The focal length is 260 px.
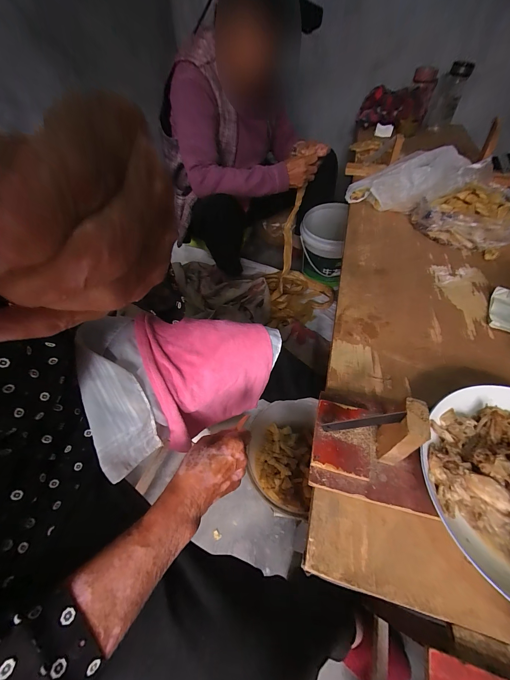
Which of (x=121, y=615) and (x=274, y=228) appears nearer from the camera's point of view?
(x=121, y=615)

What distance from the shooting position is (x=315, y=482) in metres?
0.298

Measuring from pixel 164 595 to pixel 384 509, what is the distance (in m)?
0.232

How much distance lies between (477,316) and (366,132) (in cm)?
101.3

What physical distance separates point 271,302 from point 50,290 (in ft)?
3.240

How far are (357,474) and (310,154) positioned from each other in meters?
0.841

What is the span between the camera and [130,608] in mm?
223

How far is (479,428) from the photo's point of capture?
0.295 meters

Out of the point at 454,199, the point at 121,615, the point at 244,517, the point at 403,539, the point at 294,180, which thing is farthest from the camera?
the point at 294,180

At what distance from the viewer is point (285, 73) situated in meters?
0.687

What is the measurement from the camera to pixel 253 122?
103.7 centimetres

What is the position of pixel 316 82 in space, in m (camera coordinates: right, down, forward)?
(0.175, -0.735, 0.754)

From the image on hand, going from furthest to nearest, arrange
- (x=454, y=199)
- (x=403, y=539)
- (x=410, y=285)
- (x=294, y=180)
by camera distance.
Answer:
(x=294, y=180) → (x=454, y=199) → (x=410, y=285) → (x=403, y=539)

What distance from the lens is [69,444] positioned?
0.320 m

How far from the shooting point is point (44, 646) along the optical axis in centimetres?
19.1

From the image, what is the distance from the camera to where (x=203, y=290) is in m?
1.084

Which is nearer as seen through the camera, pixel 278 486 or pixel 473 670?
pixel 473 670

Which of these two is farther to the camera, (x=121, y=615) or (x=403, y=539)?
(x=403, y=539)

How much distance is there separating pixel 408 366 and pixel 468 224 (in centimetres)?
36.0

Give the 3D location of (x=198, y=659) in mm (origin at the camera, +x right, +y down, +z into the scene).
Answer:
(-47, 267, 222)

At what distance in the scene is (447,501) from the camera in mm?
253

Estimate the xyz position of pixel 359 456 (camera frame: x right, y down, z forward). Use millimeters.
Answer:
(119, 131, 299)

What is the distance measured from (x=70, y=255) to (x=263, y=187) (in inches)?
32.34
